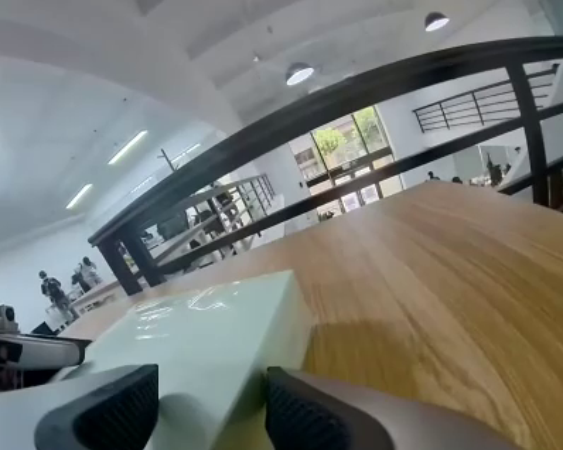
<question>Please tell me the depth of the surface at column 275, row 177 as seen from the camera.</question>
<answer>7.78 metres</answer>
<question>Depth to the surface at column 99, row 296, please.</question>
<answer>1.03 metres</answer>
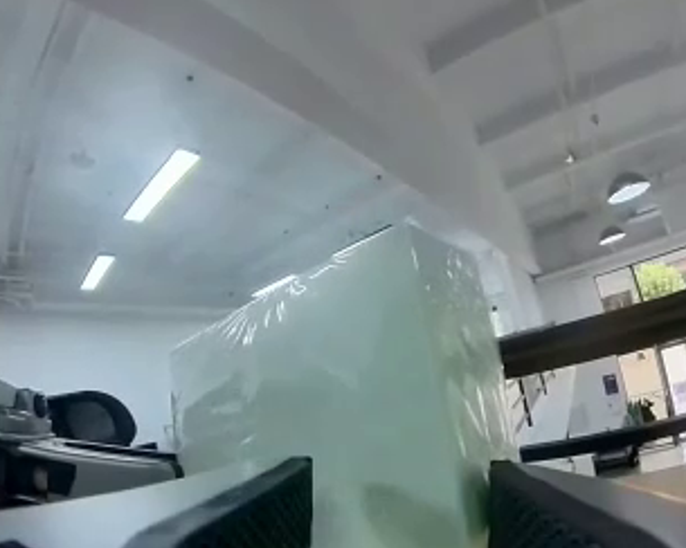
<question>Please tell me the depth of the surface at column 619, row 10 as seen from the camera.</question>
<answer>2.30 metres</answer>
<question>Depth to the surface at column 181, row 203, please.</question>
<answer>4.67 metres</answer>
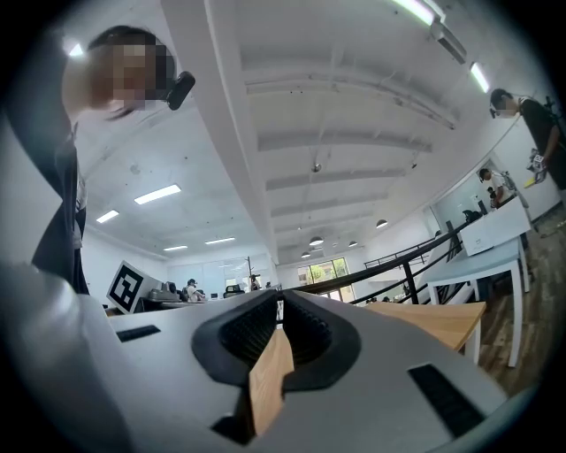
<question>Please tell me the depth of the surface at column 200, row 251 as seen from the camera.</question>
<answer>5.82 metres</answer>
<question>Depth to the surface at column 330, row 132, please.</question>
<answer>2.55 metres</answer>
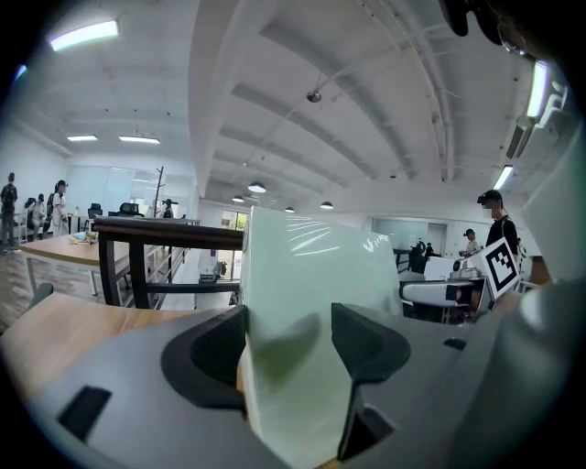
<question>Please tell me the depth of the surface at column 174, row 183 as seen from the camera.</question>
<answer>4.07 metres</answer>
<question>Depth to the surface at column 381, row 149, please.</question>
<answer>3.26 metres</answer>
